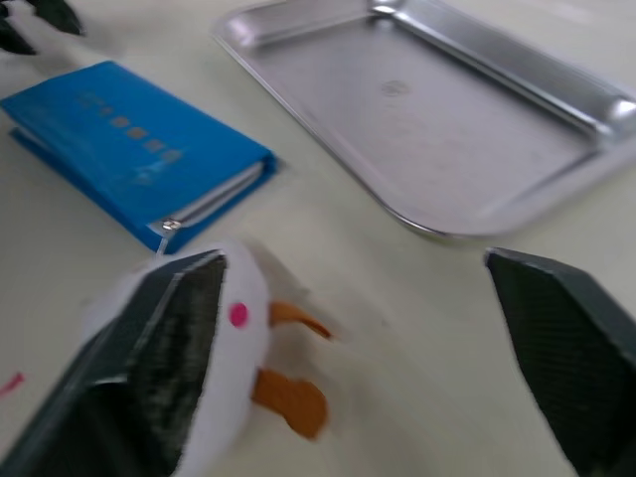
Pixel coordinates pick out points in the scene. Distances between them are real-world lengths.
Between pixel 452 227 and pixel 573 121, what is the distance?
0.17m

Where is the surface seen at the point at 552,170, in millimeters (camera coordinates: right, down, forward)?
(157, -44, 260)

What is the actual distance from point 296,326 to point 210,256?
93 millimetres

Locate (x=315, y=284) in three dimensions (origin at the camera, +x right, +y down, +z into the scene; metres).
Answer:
(-0.001, 0.024, 0.192)

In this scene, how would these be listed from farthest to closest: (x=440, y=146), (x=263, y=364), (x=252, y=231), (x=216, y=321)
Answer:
(x=440, y=146) > (x=252, y=231) > (x=263, y=364) > (x=216, y=321)

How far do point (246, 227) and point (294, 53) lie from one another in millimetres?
219

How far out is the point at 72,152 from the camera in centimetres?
22.0

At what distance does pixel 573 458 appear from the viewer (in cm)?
6.9

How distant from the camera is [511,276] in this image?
0.09m

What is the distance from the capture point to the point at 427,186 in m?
0.24

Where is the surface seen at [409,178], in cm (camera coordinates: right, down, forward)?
(5.8, -3.6, 24.5)

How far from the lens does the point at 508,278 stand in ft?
0.30

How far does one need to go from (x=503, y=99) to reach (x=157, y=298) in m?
0.33

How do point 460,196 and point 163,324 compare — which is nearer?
point 163,324

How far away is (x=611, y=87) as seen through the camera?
10.85 inches

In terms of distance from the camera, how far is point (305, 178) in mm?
243

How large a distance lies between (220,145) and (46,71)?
213 mm

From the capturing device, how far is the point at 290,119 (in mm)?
281

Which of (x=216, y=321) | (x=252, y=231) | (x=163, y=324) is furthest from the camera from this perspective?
(x=252, y=231)

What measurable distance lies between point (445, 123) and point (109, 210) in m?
0.23

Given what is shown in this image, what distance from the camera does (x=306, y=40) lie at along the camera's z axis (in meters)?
0.38

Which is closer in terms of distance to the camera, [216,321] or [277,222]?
[216,321]

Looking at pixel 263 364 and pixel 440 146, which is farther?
pixel 440 146
